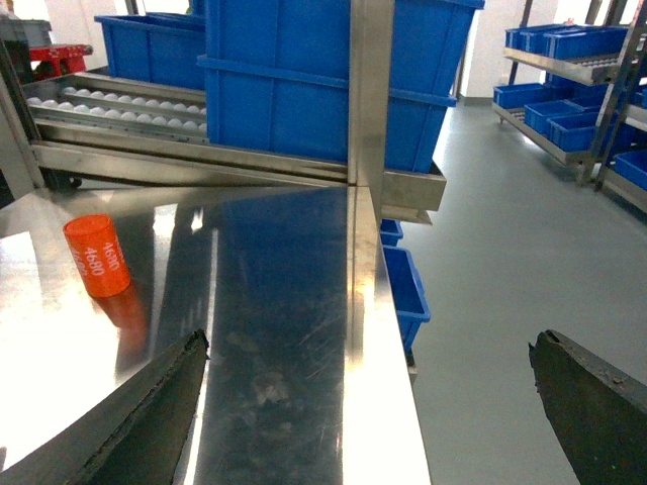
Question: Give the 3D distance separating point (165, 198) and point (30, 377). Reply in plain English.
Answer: Just about 0.40 meters.

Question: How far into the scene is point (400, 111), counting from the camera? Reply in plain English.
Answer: Around 0.75 meters.

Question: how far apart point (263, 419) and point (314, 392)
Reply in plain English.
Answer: That's roughly 0.05 meters.

